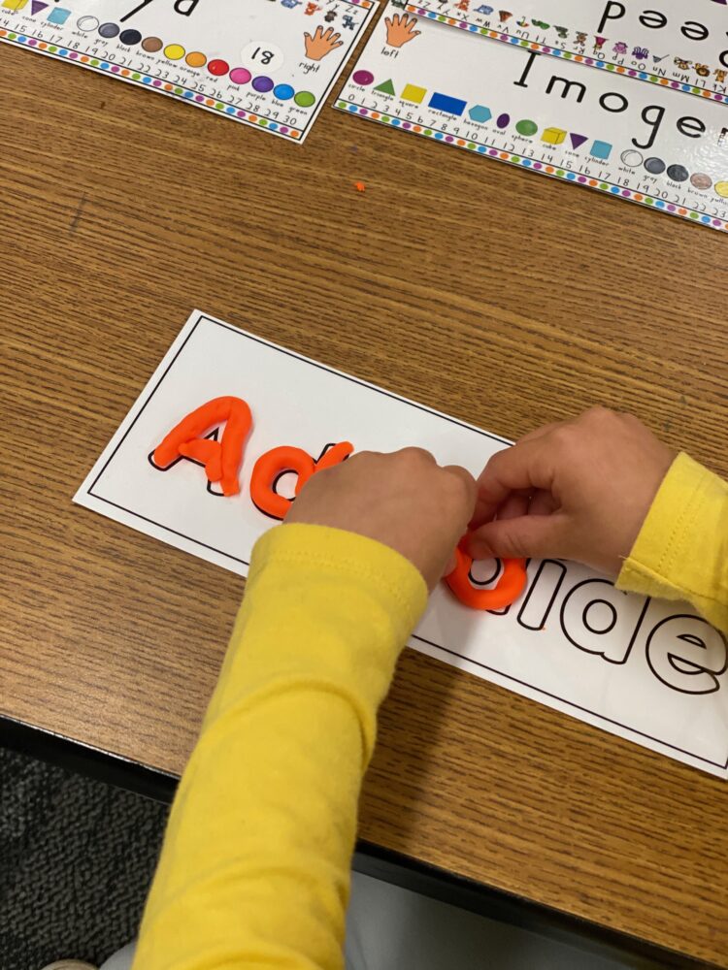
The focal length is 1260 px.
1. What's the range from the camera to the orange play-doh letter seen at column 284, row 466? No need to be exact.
49 centimeters
